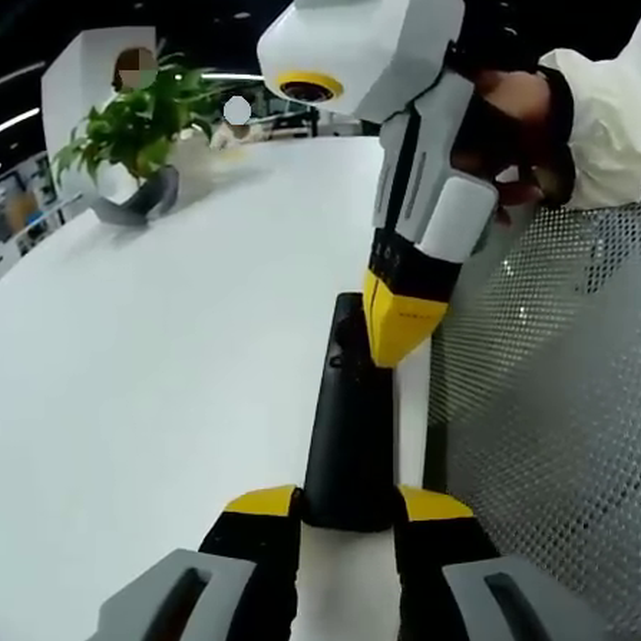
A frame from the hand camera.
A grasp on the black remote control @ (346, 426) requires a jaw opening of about 4 centimeters.
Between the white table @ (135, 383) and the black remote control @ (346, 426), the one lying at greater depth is the white table.
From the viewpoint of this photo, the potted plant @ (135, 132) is 34 centimeters away.
